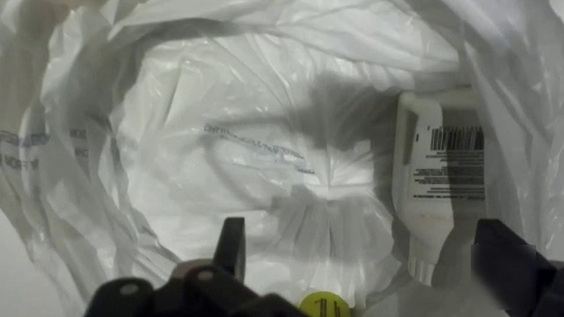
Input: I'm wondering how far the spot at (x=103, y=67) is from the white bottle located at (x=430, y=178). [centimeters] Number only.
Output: 19.2
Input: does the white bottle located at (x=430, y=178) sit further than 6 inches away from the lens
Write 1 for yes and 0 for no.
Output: 1
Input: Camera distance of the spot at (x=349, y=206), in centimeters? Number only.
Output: 27.2
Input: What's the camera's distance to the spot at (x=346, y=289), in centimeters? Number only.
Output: 29.4
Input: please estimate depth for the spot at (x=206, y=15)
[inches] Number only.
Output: 9.2
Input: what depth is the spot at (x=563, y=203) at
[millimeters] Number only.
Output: 254
